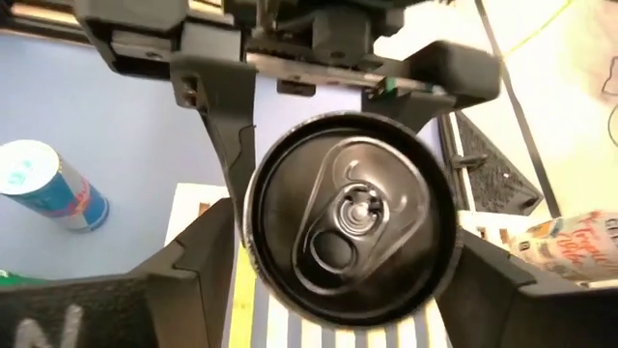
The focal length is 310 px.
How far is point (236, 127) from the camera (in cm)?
12.8
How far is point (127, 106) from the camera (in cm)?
45.4
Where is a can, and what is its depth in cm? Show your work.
Pixel: (42, 183)
Edges: (37, 212), (64, 160)
Size in pixels = √((64 - 37)² + (212 - 160)²) = 59 px
Actual size ≈ 5.3 cm
Distance from the camera = focal length · actual size / size in pixels = 310 · 5.3 / 59 = 27.8 cm
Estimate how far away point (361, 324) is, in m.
0.078
